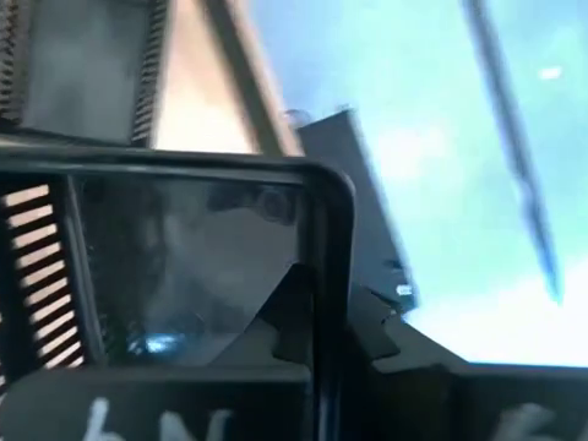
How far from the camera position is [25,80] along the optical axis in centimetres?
28.2

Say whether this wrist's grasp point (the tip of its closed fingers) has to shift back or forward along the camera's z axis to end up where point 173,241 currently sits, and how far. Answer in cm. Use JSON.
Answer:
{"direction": "forward", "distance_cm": 6.1}

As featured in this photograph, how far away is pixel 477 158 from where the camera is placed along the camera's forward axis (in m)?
1.54

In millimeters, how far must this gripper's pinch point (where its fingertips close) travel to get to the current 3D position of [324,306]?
29

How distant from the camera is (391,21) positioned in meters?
1.37

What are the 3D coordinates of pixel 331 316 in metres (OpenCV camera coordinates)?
(0.007, 0.019, 0.077)

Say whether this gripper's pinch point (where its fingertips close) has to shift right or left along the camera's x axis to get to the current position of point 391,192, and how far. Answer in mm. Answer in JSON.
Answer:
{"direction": "right", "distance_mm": 331}

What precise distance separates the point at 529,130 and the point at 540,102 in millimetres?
128

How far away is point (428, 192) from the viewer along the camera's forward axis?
1461 millimetres

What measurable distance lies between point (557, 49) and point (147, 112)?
6.228 feet

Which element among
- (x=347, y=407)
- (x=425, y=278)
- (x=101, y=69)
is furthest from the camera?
(x=425, y=278)

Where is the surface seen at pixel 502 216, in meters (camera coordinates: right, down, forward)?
(0.814, -0.017, 1.611)

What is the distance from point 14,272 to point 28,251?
0.01m

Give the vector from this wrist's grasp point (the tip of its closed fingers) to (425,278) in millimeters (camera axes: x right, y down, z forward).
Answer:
(473, 193, 1369)

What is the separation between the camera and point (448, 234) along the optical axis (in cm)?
151.0

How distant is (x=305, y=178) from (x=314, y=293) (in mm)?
26

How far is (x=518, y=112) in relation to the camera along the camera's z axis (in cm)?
161.0

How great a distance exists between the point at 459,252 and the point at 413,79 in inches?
26.02

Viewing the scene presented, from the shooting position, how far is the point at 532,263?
5.550 feet

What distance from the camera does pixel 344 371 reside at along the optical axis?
70 mm

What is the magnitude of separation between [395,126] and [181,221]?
1.32m

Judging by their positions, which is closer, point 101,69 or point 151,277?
point 151,277

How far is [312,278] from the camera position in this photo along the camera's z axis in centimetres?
9.3

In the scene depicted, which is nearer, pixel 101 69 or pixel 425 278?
pixel 101 69

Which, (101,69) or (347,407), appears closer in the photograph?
(347,407)

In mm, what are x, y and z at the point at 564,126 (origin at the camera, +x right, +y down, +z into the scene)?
(1113, -387, 1713)

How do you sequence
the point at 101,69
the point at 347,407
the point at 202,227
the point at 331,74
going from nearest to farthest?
the point at 347,407 → the point at 202,227 → the point at 101,69 → the point at 331,74
